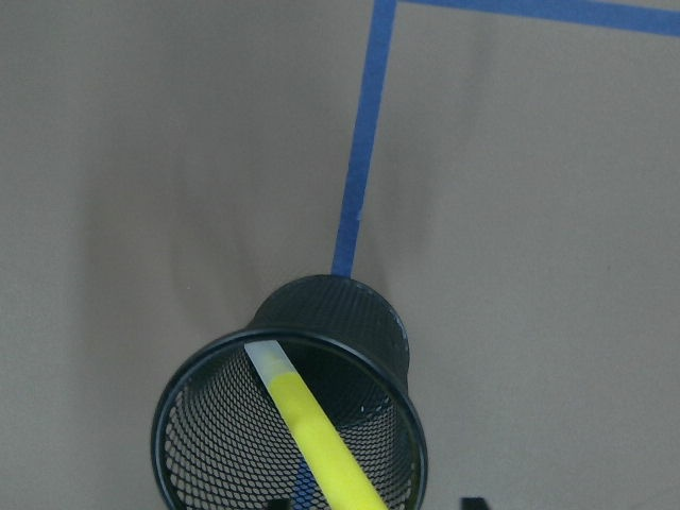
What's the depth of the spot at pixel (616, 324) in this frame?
23.2 centimeters
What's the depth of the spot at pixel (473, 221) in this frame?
23.2 centimeters
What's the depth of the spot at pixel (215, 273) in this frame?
25.2 centimeters
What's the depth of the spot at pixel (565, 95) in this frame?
21.8 centimeters
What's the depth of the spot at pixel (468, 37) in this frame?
21.9 centimeters
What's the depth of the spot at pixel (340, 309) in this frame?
20.5 centimeters
